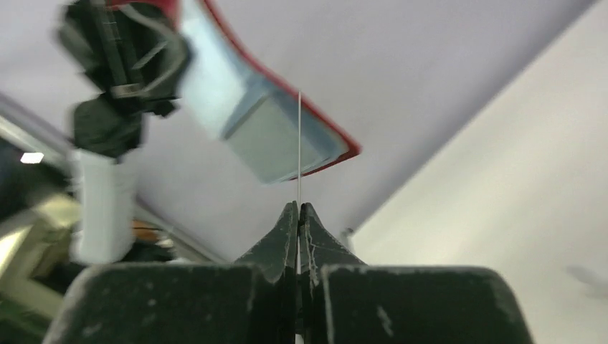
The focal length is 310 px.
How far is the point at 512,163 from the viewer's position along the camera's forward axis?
1.583ft

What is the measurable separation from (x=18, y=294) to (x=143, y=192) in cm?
478.2

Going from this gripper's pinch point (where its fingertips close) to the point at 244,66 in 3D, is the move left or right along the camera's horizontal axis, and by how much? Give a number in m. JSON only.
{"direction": "left", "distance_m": 0.033}

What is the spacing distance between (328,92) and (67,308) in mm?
676

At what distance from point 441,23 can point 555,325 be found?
55.1 cm

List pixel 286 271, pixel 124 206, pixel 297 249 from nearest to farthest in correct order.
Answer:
1. pixel 286 271
2. pixel 297 249
3. pixel 124 206

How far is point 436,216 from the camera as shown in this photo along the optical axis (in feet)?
1.80

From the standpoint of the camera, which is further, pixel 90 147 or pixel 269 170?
pixel 90 147

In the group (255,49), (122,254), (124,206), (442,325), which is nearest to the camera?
(442,325)

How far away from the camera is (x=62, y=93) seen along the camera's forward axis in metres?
0.69

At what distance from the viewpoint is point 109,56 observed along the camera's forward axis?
31.0 centimetres

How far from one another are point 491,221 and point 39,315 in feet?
17.75

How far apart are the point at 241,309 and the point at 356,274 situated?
1.3 centimetres

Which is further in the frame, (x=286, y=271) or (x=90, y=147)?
(x=90, y=147)

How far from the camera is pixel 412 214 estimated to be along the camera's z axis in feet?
2.00

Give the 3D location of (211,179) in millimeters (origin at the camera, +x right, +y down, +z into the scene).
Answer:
(-220, 15, 752)

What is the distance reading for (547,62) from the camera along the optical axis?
0.56 meters

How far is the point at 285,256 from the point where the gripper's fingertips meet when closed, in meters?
0.07

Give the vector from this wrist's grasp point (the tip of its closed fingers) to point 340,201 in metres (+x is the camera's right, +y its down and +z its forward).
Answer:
(0.098, 0.054, 0.626)

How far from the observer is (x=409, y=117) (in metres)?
0.69

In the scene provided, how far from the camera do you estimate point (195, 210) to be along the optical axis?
787 mm

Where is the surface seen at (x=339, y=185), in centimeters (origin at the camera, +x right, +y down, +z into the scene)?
(9.0, 2.9, 75.8)

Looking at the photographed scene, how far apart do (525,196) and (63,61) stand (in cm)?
89.8

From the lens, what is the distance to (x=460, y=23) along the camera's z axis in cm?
61.7

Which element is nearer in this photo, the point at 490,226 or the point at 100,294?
the point at 100,294

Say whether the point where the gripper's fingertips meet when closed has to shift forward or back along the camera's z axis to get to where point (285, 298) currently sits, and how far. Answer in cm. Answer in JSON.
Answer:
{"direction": "back", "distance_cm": 9.9}

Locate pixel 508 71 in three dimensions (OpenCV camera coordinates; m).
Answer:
(0.435, -0.215, 0.648)
